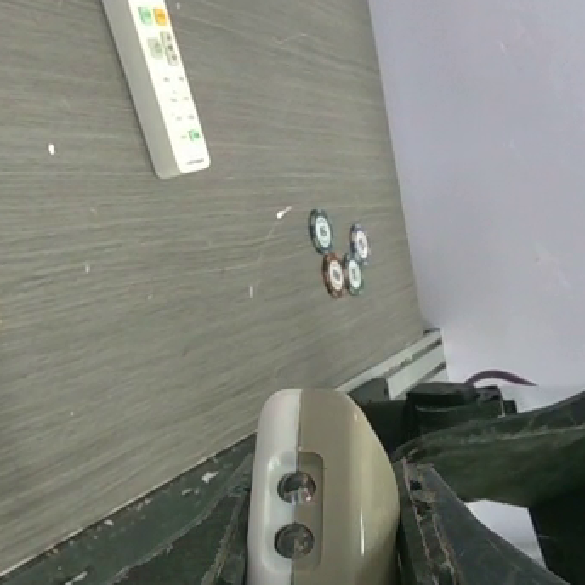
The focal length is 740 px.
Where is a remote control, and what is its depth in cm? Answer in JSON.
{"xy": [136, 14], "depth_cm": 41.6}
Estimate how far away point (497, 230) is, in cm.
83.8
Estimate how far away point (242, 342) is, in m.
0.518
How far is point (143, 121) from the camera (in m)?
0.436
